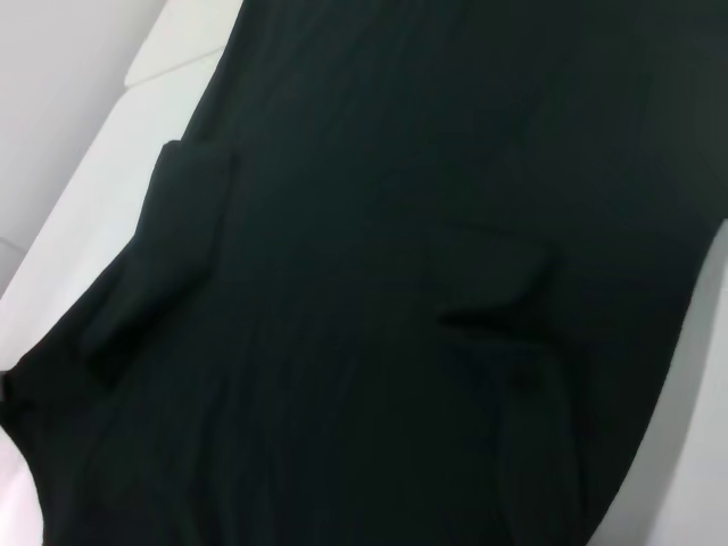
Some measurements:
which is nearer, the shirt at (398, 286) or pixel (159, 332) It looks like the shirt at (398, 286) is nearer.
